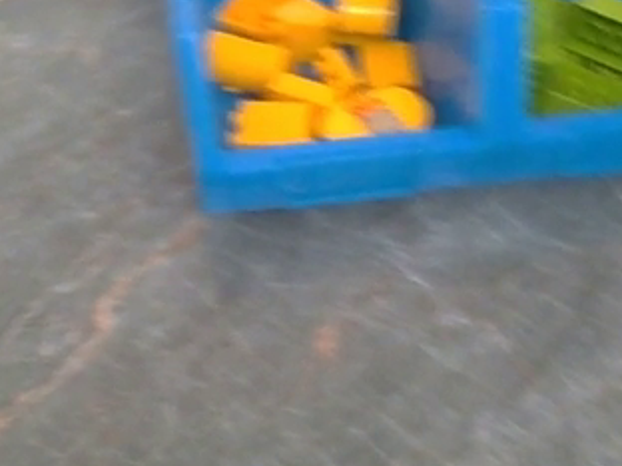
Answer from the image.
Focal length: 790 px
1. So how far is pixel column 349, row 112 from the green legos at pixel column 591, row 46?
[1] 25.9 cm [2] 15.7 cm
2
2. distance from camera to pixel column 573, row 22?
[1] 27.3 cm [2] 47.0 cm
2
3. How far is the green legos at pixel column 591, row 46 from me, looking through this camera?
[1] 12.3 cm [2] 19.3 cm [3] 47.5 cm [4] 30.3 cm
3
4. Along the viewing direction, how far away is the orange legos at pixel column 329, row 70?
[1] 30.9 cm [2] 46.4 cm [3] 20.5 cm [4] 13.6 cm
2
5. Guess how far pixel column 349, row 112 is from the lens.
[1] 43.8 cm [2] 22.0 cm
1
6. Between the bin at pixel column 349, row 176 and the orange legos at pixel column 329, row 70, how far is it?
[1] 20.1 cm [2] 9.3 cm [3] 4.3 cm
2
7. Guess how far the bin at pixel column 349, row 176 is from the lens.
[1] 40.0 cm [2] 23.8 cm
1
